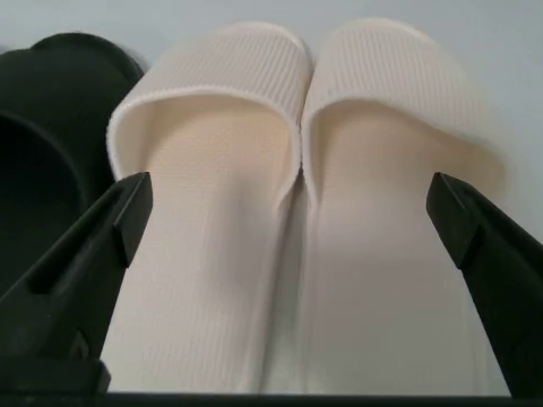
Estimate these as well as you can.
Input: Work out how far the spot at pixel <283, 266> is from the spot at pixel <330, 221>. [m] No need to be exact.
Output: 0.03 metres
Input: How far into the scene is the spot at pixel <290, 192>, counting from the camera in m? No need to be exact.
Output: 0.20 metres
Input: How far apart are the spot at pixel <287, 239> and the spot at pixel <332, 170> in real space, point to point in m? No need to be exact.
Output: 0.04 metres
